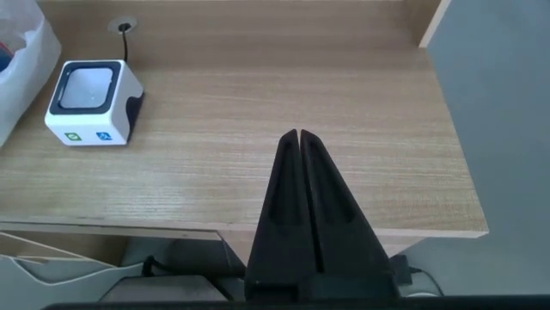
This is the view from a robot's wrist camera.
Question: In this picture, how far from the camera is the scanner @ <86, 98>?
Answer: The scanner @ <86, 98> sits about 0.382 meters away.

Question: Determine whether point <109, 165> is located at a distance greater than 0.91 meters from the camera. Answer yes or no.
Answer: No

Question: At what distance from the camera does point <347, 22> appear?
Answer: It's roughly 0.535 meters from the lens.

